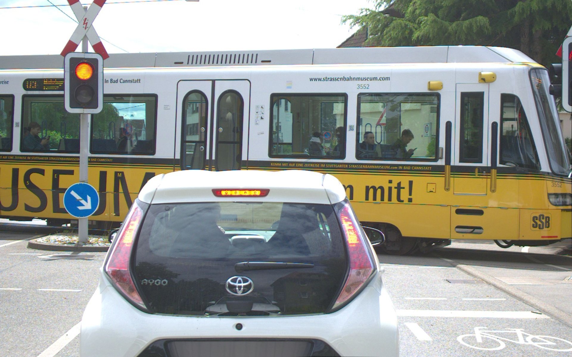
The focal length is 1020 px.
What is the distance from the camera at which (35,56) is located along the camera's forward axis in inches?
839

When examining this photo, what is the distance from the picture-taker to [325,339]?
16.2 ft

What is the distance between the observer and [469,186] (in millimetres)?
17300

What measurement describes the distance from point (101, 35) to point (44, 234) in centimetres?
515

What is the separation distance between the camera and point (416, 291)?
12699mm

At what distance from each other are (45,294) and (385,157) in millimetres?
9801

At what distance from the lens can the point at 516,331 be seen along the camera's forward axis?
964 cm

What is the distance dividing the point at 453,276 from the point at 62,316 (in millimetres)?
6598

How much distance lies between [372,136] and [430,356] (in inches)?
498

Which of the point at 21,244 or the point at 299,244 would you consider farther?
the point at 21,244

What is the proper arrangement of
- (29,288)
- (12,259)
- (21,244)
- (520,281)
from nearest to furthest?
(29,288) < (520,281) < (12,259) < (21,244)

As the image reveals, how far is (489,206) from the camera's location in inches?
678

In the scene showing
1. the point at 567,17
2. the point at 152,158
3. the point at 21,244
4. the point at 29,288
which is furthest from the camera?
the point at 567,17

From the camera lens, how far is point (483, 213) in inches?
678

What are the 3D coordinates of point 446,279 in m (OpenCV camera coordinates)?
(2.30, 1.47, 14.44)

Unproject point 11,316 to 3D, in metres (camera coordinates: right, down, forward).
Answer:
(-2.64, 1.36, 9.87)

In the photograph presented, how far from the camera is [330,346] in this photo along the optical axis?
4941mm

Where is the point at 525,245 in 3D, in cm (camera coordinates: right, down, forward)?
(405, 118, 1714)

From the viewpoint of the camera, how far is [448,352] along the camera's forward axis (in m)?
8.40

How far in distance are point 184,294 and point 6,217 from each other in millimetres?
17039

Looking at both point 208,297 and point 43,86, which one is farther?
point 43,86

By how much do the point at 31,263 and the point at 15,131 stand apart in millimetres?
6706

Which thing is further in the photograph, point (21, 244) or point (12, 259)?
point (21, 244)
